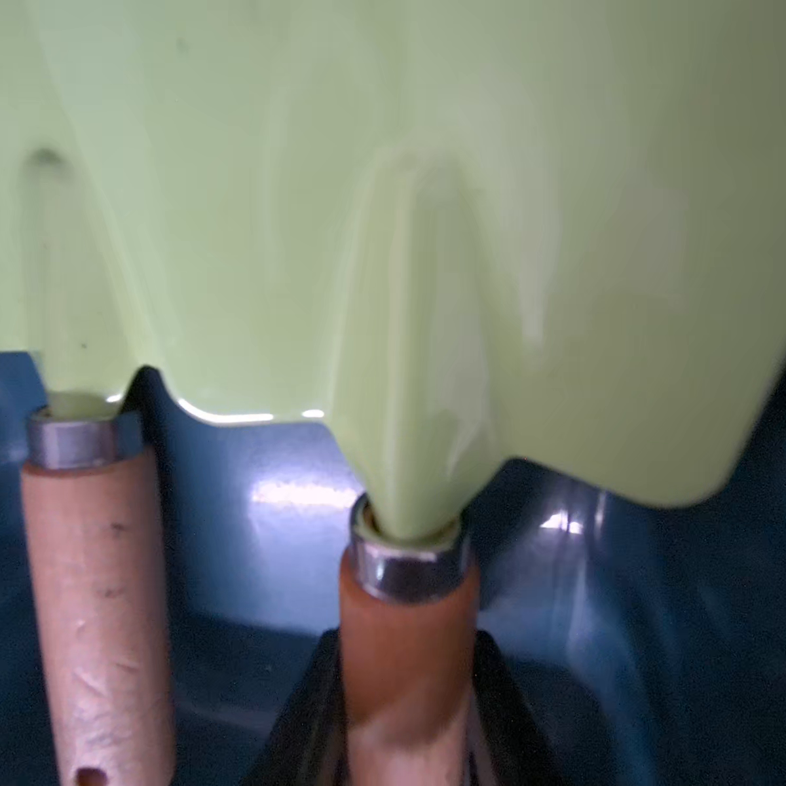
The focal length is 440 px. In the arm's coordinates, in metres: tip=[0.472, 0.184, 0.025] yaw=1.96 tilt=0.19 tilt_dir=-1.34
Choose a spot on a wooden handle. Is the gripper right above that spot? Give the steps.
Wooden handle: at (91, 511)
Going straight down, the gripper lands at: (405, 648)
Gap right in the picture ≈ -0.059 m
Gap up in the picture ≈ 0.033 m
Picture right, in the arm's axes = (cos(yaw), sin(yaw)) = (cos(1.96), sin(1.96)) = (-0.379, 0.925)
Picture up, in the arm's axes = (-sin(yaw), cos(yaw)) = (-0.925, -0.379)
Move = gap right × picture right + gap up × picture up = -0.059 × (-0.379, 0.925) + 0.033 × (-0.925, -0.379) = (-0.008, -0.067) m
New position = tip + move = (0.472, 0.184) + (-0.008, -0.067) = (0.464, 0.117) m
Length of the move = √((-0.008)² + (-0.067)²) = 0.067 m
Lined up (within 0.02 m)? 0.067 ≥ 0.02, so no
